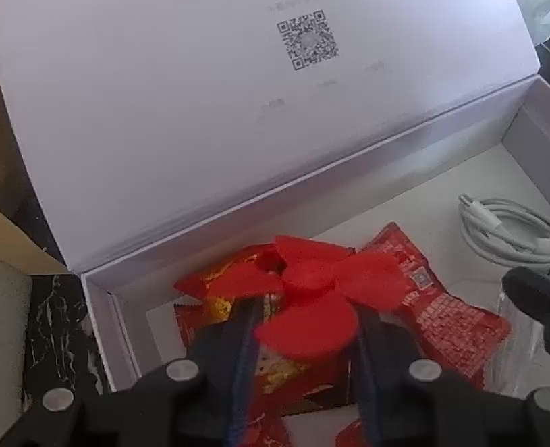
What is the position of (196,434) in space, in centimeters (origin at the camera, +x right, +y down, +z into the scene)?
(-1.5, 4.0, 7.1)

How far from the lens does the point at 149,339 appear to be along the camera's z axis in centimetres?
17.4

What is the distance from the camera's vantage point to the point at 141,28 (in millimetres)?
128

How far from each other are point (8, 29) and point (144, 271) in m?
0.108

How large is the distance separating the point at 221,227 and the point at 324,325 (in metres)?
0.066

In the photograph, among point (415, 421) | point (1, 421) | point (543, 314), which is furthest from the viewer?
point (1, 421)

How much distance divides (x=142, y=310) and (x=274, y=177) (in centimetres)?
9.1

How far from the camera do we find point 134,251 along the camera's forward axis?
143mm

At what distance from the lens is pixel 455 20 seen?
5.82 inches

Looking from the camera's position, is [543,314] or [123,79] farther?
[123,79]

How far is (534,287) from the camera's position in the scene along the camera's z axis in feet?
0.339

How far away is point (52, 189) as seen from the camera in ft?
0.433

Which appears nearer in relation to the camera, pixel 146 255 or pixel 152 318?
pixel 146 255

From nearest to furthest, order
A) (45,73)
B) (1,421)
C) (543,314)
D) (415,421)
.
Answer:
(415,421) → (543,314) → (45,73) → (1,421)

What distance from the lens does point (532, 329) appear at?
153 millimetres

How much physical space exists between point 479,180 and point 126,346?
0.614 ft

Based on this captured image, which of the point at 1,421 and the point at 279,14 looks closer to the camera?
the point at 279,14

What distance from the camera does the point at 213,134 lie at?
5.49 inches

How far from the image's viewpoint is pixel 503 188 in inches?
7.79

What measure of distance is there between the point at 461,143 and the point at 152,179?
5.62 inches

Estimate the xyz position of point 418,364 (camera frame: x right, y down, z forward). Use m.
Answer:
(0.030, 0.031, 0.081)

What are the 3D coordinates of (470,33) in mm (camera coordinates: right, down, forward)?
(84, -81, 150)

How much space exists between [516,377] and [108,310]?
174 mm
